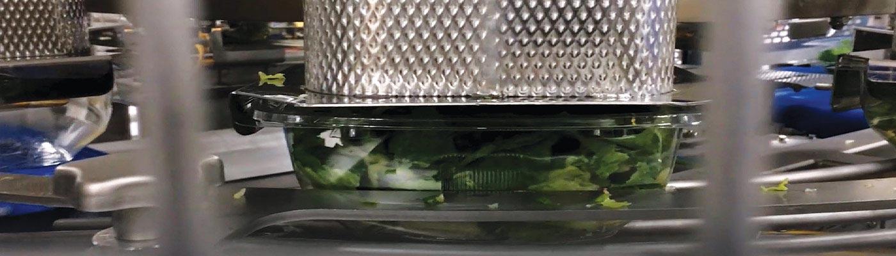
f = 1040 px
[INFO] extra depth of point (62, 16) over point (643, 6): 11.8 cm
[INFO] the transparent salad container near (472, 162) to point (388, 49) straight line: 6.2 cm
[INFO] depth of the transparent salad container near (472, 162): 43.4 cm
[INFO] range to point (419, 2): 40.3 cm
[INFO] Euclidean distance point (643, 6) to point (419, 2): 8.7 cm
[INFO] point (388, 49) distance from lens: 40.7 cm
